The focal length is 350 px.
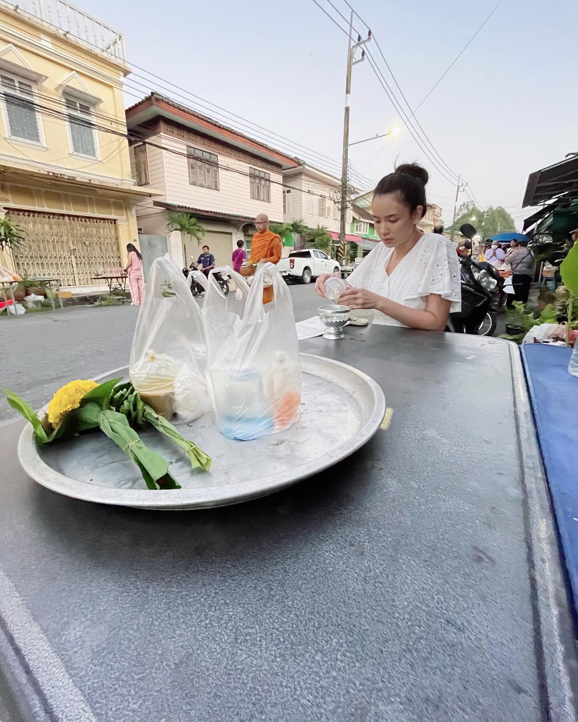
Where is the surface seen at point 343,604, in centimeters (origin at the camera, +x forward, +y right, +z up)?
(31, 5, -22)

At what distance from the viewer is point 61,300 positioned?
6340 millimetres

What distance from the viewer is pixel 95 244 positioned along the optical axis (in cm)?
823

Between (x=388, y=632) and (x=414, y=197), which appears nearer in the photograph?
(x=388, y=632)

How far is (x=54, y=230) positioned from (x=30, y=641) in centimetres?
916

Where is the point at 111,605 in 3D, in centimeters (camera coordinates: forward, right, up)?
(31, -16, -21)

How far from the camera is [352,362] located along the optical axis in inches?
39.9

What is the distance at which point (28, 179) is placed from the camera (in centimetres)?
693

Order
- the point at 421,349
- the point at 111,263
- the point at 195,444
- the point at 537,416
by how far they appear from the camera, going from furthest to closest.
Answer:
the point at 111,263
the point at 421,349
the point at 537,416
the point at 195,444

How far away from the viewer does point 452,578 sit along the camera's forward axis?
1.10 ft

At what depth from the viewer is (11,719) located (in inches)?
9.8

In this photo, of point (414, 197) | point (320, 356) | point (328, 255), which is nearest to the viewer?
point (320, 356)

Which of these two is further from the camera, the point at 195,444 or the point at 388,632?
the point at 195,444

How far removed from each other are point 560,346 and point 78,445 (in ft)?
4.77

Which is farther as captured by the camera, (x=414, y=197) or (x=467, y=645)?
(x=414, y=197)

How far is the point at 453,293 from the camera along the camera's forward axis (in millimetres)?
1446

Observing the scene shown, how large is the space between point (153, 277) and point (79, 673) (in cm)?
56

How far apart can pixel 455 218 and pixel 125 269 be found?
124 ft

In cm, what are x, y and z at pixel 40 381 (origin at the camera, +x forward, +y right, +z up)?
(113, -79, -7)

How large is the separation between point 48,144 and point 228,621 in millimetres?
9695

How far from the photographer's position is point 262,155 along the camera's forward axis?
12023mm

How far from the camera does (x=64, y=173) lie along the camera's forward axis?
742 centimetres

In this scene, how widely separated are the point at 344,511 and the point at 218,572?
0.16m
